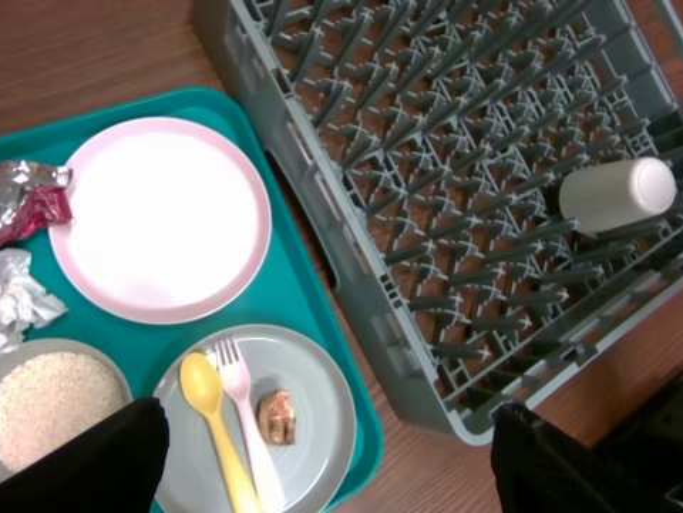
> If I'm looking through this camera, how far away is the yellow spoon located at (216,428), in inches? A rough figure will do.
16 in
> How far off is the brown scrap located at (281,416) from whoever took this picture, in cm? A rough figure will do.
41 cm
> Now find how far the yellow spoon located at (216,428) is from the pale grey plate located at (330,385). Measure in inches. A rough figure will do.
4 in
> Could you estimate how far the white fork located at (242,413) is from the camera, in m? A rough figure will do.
0.41 m
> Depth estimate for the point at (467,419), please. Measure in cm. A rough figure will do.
42 cm
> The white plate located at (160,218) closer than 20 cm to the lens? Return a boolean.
false
